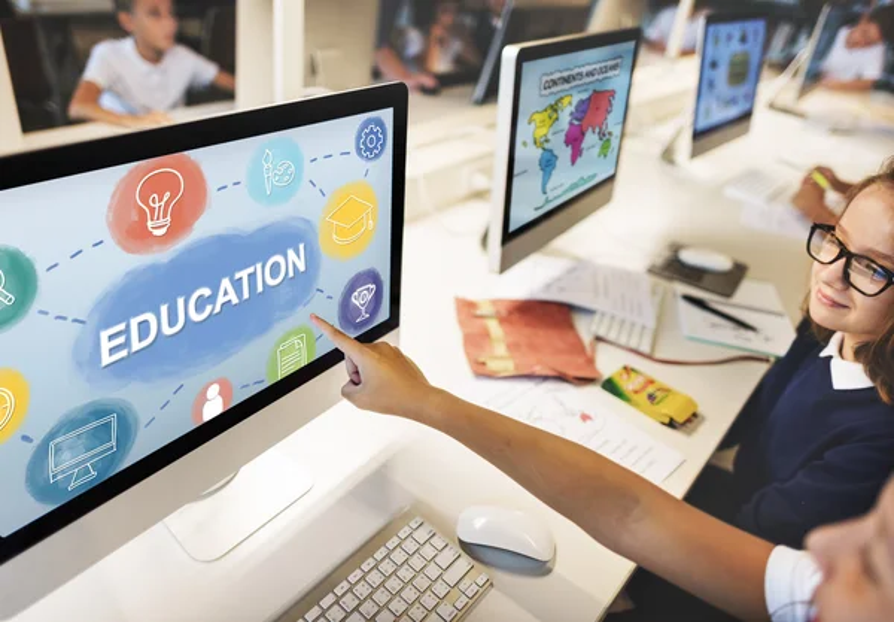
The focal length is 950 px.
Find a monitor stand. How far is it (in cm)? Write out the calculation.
Position in the image: (239, 506)
Opposite edges: (179, 543), (300, 467)
Apparent span = √((300 − 179)² + (543 − 467)²) = 143 px
True span ≈ 16.4 cm
Distance from the camera = focal length × true span ÷ apparent span = 950 × 16.4 ÷ 143 = 109.0 cm
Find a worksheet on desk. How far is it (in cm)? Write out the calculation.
Position in the image: (578, 422)
Opposite edges: (477, 381), (680, 464)
Apparent span = √((680 − 477)² + (464 − 381)²) = 219 px
True span ≈ 29.1 cm
Distance from the camera = focal length × true span ÷ apparent span = 950 × 29.1 ÷ 219 = 126.2 cm
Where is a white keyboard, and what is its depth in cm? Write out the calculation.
Position in the image: (628, 327)
Opposite edges: (593, 337), (659, 313)
Apparent span = √((659 − 593)² + (337 − 313)²) = 70 px
True span ≈ 10.7 cm
Distance from the camera = focal length × true span ÷ apparent span = 950 × 10.7 ÷ 70 = 145.2 cm
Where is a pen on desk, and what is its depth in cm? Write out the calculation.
Position in the image: (717, 312)
Opposite edges: (683, 296), (756, 331)
Apparent span = √((756 − 683)² + (331 − 296)²) = 81 px
True span ≈ 13.4 cm
Distance from the camera = focal length × true span ÷ apparent span = 950 × 13.4 ÷ 81 = 157.2 cm
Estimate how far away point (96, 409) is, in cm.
88.2
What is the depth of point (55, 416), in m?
0.860
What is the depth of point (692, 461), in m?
1.215
